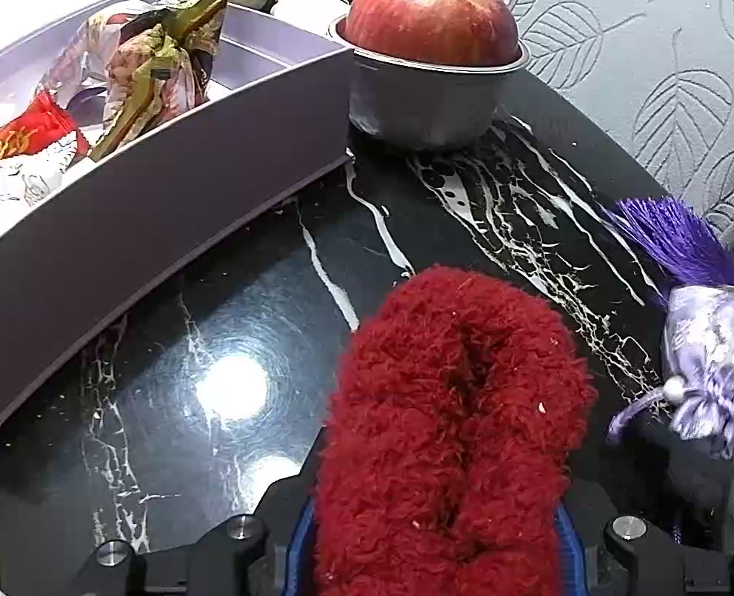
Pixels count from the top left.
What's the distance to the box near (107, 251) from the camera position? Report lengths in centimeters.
It's 13.2 centimeters away.

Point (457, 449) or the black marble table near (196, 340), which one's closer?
Point (457, 449), I think.

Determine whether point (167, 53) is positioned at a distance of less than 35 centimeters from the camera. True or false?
true

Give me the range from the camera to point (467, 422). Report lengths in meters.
Depth: 0.093 meters.

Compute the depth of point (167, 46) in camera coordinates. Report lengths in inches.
I'd estimate 6.2 inches.

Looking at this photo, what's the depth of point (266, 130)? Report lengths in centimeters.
The camera is 15.8 centimeters from point (266, 130).

